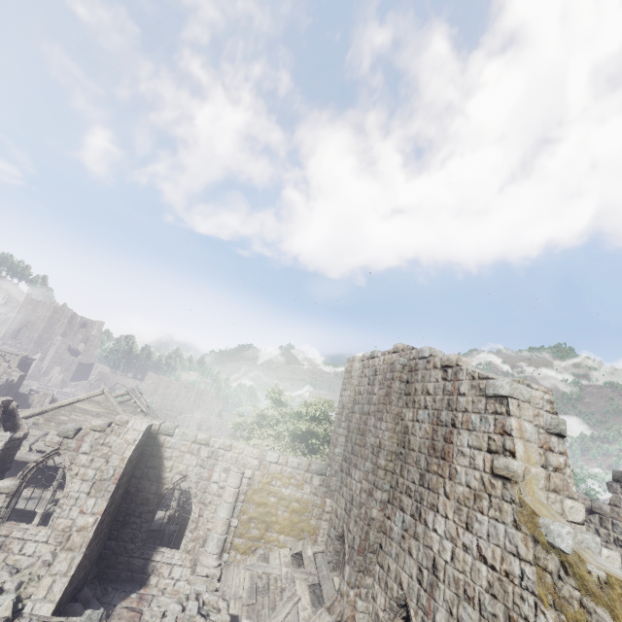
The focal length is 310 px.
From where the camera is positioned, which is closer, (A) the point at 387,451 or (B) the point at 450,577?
(B) the point at 450,577

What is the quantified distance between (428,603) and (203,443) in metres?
10.5

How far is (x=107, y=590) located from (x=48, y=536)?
3.22 metres

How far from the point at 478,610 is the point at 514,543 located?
1796 mm

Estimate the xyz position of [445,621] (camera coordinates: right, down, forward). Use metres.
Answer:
(3.24, 7.48, 7.50)

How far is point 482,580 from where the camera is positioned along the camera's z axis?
697cm

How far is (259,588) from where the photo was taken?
1227 cm

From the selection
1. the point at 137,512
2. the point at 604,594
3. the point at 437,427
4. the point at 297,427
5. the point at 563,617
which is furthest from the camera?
the point at 297,427

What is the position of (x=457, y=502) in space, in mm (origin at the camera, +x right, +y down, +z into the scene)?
(3902, 5121, 8297)

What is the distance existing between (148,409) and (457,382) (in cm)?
2722

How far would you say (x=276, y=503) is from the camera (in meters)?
14.9

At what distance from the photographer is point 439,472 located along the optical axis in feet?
30.3

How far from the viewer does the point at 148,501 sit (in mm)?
13594

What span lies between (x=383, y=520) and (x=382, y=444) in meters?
2.47

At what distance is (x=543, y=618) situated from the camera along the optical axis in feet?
18.6

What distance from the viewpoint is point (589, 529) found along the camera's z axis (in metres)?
13.0

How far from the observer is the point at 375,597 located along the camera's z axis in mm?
10094

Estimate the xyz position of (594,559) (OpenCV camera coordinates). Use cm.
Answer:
(498, 436, 546)

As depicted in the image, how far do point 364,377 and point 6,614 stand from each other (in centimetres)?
1499

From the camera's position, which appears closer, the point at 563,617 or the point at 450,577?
the point at 563,617

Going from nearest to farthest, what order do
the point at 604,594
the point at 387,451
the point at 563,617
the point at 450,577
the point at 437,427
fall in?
the point at 604,594 < the point at 563,617 < the point at 450,577 < the point at 437,427 < the point at 387,451

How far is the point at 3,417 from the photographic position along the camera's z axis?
1337cm
